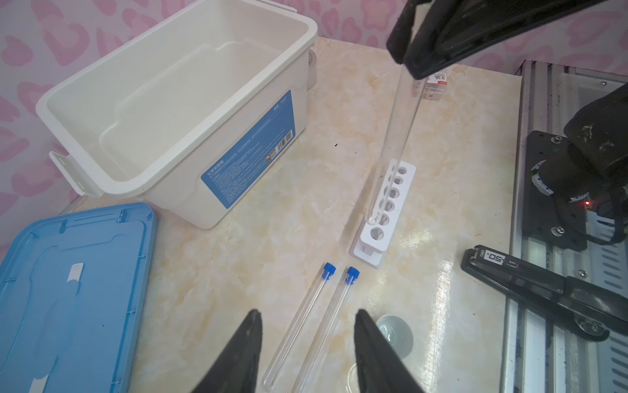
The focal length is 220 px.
When point (470, 32) and the glossy tabletop at (445, 272) are compared by distance to the camera, the closer is point (470, 32).
The z-distance from the camera to point (83, 349) is 30 cm.
The estimated distance from the glossy tabletop at (445, 272) to point (438, 373) is 12 cm.
The estimated depth of point (438, 373) from the camera is 26 cm.
Measured in 3D, the distance from point (200, 213) to point (383, 270) is 28 cm.
Between point (81, 184) and point (200, 213), the one lying at greater depth is point (200, 213).
Measured from the camera, point (383, 270) is 32 cm away.
